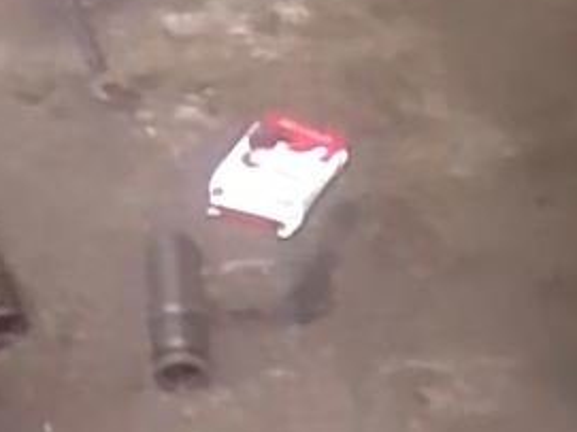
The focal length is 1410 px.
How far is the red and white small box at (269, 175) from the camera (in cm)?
72.2
